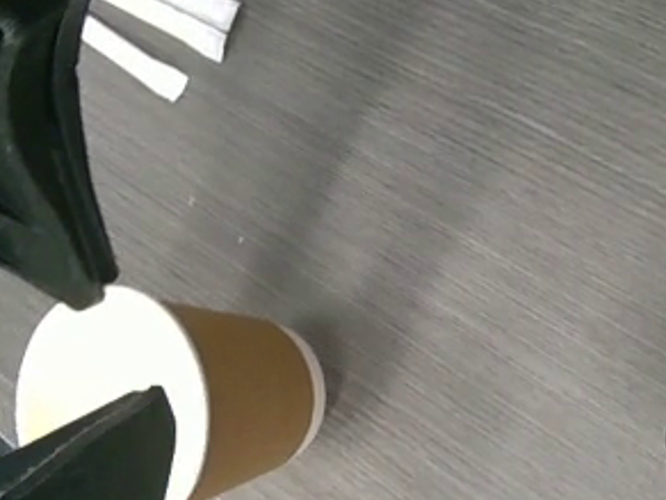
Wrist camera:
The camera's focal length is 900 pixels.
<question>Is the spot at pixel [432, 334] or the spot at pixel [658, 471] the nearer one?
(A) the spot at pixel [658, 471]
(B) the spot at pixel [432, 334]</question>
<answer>(A)</answer>
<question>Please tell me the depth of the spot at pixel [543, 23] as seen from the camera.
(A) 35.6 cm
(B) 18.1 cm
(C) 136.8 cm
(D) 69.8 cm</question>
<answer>(A)</answer>
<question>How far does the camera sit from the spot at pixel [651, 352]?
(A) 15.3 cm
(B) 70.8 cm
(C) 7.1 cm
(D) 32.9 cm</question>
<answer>(D)</answer>
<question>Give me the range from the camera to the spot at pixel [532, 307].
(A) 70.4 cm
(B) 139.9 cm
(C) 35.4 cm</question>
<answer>(C)</answer>
